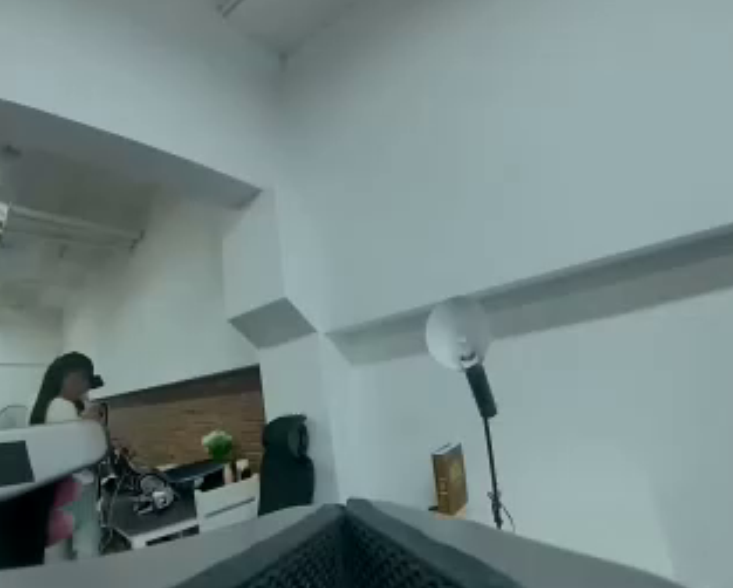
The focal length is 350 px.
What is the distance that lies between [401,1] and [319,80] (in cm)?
55.4

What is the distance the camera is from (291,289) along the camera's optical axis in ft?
4.472

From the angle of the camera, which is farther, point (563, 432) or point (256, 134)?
point (256, 134)

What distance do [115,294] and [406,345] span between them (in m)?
3.315

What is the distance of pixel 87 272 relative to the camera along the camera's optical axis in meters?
4.044

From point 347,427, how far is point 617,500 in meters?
1.009

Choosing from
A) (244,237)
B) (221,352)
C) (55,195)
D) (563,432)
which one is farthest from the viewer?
(55,195)

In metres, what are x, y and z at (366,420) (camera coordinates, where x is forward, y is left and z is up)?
(1.446, -0.002, -0.539)

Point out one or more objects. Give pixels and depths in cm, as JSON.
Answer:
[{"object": "lamp", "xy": [469, 373], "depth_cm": 77.3}]

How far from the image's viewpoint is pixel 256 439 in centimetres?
183.1

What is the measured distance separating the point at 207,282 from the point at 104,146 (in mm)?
1173

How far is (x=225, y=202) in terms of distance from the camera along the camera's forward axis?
1575mm

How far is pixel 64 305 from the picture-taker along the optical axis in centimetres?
488.5

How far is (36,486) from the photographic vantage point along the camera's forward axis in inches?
4.44

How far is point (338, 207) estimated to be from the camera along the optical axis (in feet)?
4.855

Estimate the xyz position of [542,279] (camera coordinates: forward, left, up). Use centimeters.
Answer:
(104.8, -54.7, 5.0)

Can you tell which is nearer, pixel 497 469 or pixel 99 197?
pixel 497 469

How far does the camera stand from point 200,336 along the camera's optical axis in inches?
82.69
